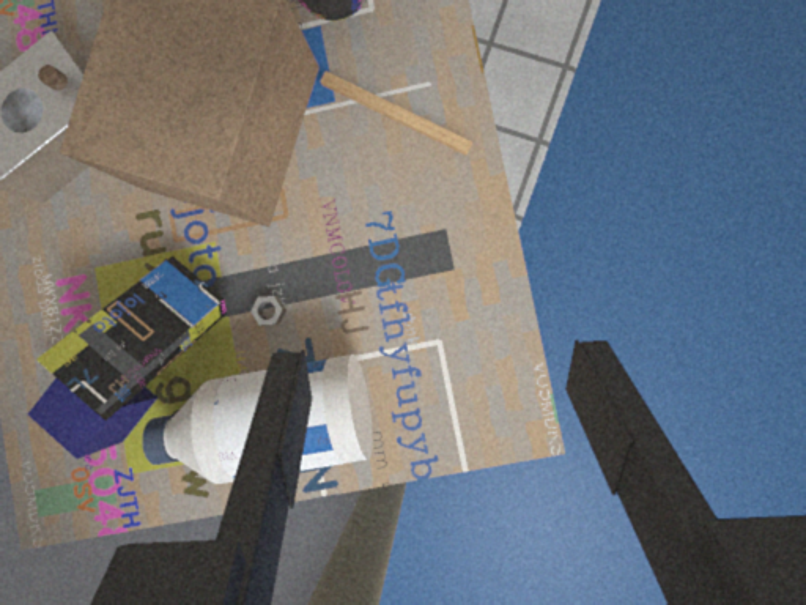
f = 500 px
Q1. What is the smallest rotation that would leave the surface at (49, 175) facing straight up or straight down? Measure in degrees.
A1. approx. 90 deg

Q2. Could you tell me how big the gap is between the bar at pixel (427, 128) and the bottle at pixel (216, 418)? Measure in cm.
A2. approx. 15.7 cm

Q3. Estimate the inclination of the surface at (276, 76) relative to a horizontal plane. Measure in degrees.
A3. approx. 90 deg

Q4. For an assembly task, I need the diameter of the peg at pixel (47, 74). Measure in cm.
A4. approx. 1.3 cm

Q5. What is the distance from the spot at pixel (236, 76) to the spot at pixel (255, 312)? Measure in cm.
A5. approx. 14.9 cm

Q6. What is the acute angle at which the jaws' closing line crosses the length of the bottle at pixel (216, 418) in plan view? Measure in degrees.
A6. approx. 8 deg

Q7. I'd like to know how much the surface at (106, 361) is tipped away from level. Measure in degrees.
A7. approx. 31 deg

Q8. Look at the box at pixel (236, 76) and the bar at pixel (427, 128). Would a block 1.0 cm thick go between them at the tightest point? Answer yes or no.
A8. no

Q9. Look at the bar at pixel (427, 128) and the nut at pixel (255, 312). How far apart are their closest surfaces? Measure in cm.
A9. approx. 14.8 cm

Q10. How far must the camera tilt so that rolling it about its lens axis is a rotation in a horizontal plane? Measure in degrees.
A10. approx. 5 deg

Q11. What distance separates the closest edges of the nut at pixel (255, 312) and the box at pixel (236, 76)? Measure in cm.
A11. approx. 5.0 cm

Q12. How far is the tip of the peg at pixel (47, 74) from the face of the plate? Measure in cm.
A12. approx. 0.9 cm

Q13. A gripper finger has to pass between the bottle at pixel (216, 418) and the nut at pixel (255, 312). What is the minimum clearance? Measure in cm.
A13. approx. 3.3 cm

